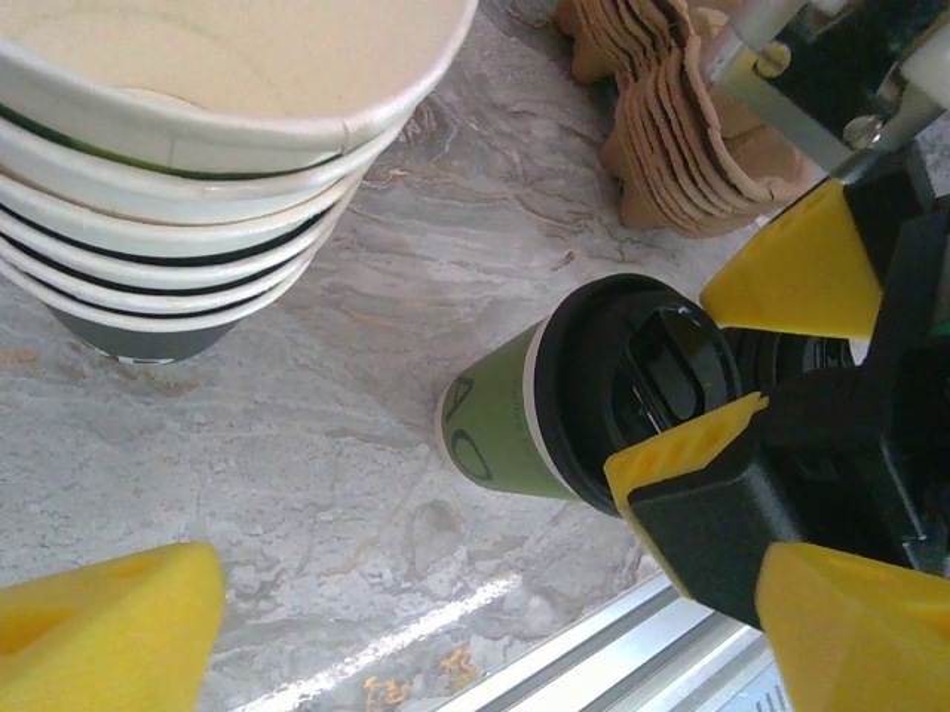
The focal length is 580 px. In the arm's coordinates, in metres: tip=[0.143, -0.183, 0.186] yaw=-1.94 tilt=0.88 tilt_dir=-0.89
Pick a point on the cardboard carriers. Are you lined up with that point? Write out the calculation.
Cardboard carriers: pixel (668, 104)
Going straight down, the gripper lands at: (268, 544)
Offset right in the picture ≈ 0.174 m
Offset up in the picture ≈ 0.234 m
Picture right, in the arm's axes = (cos(yaw), sin(yaw)) = (cos(-1.94), sin(-1.94)) = (-0.361, -0.933)
Picture up, in the arm's axes = (-sin(yaw), cos(yaw)) = (0.933, -0.361)
Move = offset right * picture right + offset up * picture up = 0.174 * (-0.361, -0.933) + 0.234 * (0.933, -0.361) = (0.156, -0.247) m
New position = tip + move = (0.143, -0.183) + (0.156, -0.247) = (0.299, -0.430) m
Distance to move = sqrt(0.156^2 + (-0.247)^2) = 0.292 m
Lined up (within 0.02 m)? 0.292 >= 0.02, so no
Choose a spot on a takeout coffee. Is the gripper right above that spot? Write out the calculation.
Takeout coffee: pixel (505, 423)
Going straight down, the gripper lands at: (268, 544)
Offset right in the picture ≈ 0.063 m
Offset up in the picture ≈ 0.044 m
Picture right, in the arm's axes = (cos(yaw), sin(yaw)) = (cos(-1.94), sin(-1.94)) = (-0.361, -0.933)
Picture up, in the arm's axes = (-sin(yaw), cos(yaw)) = (0.933, -0.361)
Move = offset right * picture right + offset up * picture up = 0.063 * (-0.361, -0.933) + 0.044 * (0.933, -0.361) = (0.018, -0.075) m
New position = tip + move = (0.143, -0.183) + (0.018, -0.075) = (0.161, -0.258) m
Distance to move = sqrt(0.018^2 + (-0.075)^2) = 0.077 m
Lined up (within 0.02 m)? 0.077 >= 0.02, so no
